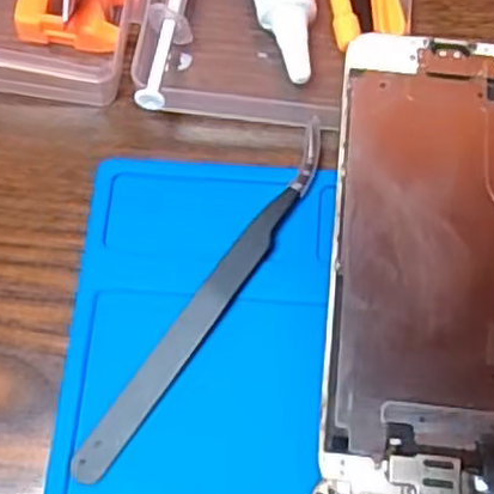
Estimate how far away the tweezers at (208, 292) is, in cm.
23.1
